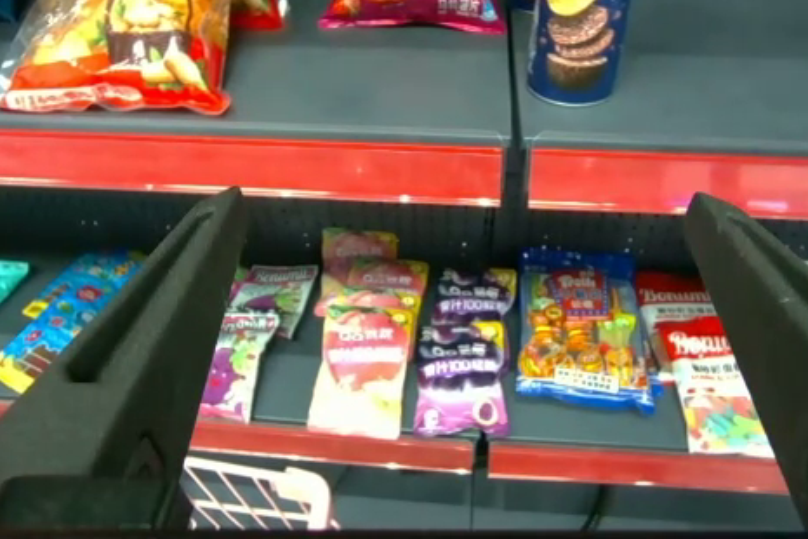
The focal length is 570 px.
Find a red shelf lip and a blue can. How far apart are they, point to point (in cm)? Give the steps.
Red shelf lip: at (282, 167), depth: about 39.8 cm
Blue can: at (595, 42), depth: about 39.1 cm
Offset across the image: about 23.2 cm
Depth offset = 39.8 - 39.1 = 0.7 cm
Total distance = sqrt(offset across the image^2 + depth offset^2) = sqrt(23.2^2 + 0.7^2) = 23.2 cm
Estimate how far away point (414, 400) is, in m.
0.688
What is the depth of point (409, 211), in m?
0.829
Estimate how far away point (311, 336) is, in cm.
76.1
